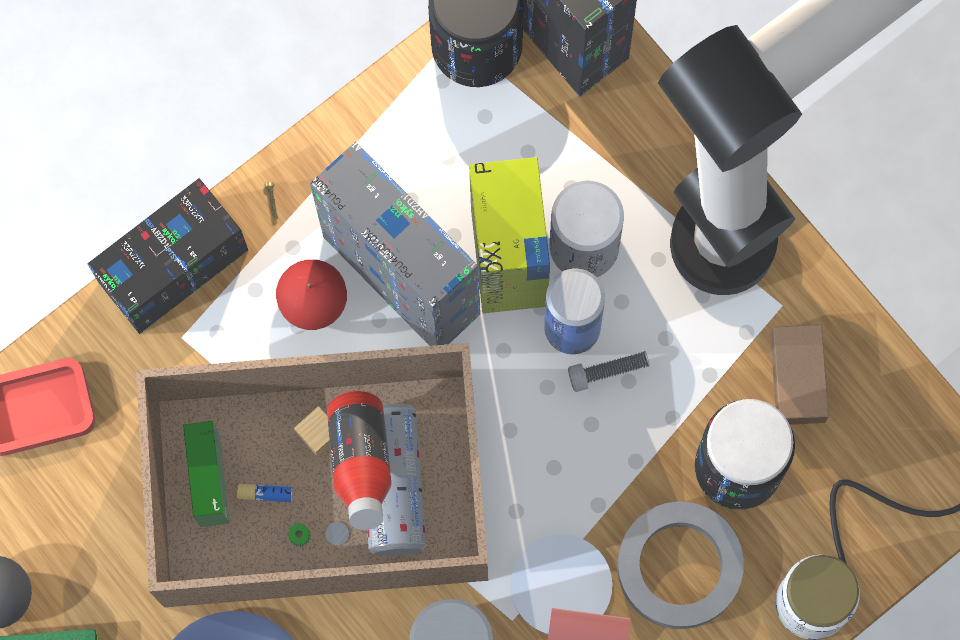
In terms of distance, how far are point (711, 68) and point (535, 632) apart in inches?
27.95

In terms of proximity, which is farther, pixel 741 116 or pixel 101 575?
pixel 101 575

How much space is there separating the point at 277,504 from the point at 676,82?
71.3 cm

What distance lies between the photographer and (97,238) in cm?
359.4

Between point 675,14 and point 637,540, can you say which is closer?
point 637,540

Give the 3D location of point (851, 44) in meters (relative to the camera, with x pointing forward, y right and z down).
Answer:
(2.279, 0.286, -0.212)

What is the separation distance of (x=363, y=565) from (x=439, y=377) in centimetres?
23.1

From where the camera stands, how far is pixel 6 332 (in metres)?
3.570

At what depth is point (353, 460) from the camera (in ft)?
8.624

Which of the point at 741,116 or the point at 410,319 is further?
the point at 410,319

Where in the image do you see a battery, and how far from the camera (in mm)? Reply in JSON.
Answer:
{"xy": [264, 492], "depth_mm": 2739}

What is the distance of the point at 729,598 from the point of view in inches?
106.63

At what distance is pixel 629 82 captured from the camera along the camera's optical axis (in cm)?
283.9

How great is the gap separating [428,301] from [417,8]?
1.126m

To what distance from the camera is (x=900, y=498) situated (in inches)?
108.31

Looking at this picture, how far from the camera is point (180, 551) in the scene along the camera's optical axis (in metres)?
2.742

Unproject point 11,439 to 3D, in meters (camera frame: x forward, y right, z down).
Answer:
(2.767, -0.437, 0.111)

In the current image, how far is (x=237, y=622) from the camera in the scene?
2.718 meters
